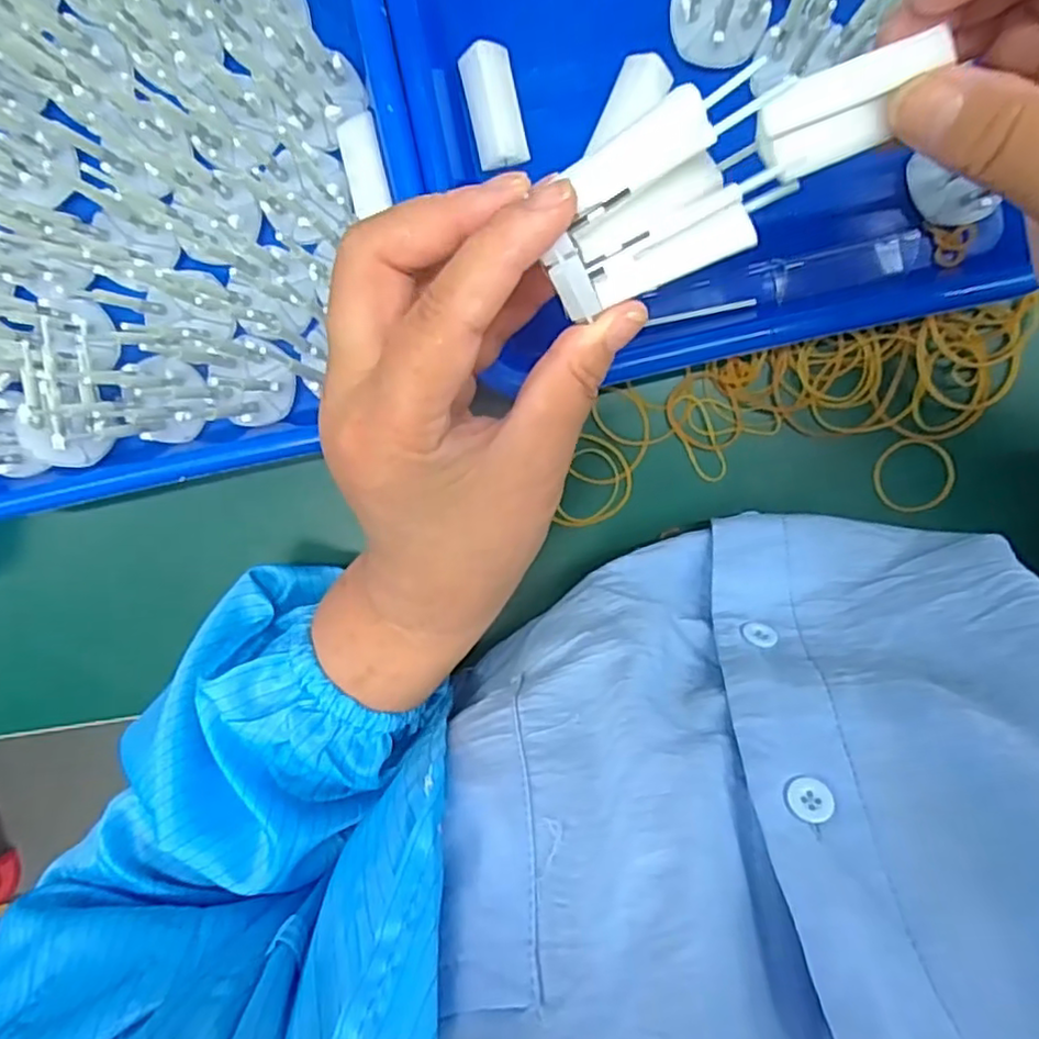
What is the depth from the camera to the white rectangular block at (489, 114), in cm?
29.9
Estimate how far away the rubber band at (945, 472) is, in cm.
31.5
